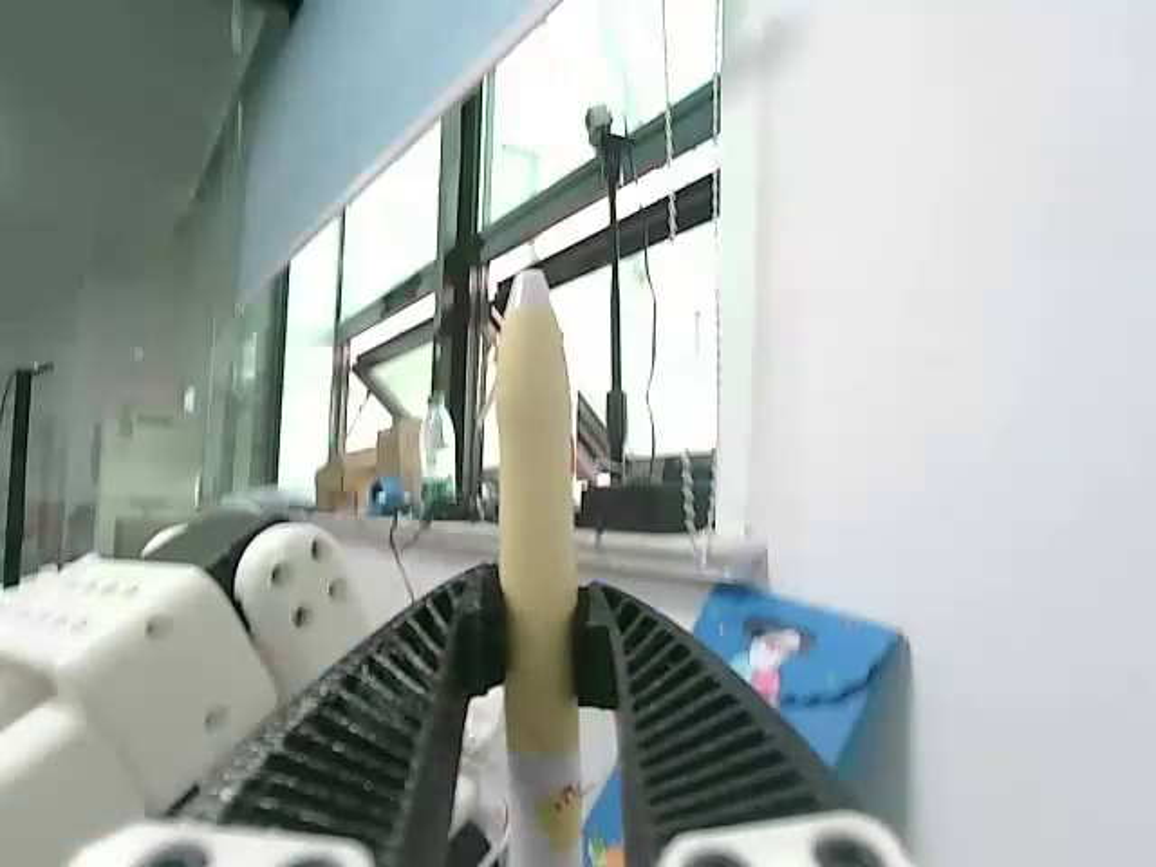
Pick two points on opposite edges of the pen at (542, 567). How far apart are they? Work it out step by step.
Actual size ~ 1.2 cm
Endpoints: (499, 569), (575, 567)
Size in the image = sqrt((575 - 499)**2 + (569 - 567)**2) = 76 px
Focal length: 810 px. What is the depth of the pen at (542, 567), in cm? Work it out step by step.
Depth = focal length * actual size / size in the image = 810 * 1.2 / 76 = 12.8 cm
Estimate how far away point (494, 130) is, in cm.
142.0
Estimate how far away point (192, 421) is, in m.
2.613
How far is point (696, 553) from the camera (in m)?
0.717
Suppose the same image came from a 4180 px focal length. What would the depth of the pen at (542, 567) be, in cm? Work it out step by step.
Depth = focal length * actual size / size in the image = 4180 * 1.2 / 76 = 66.0 cm
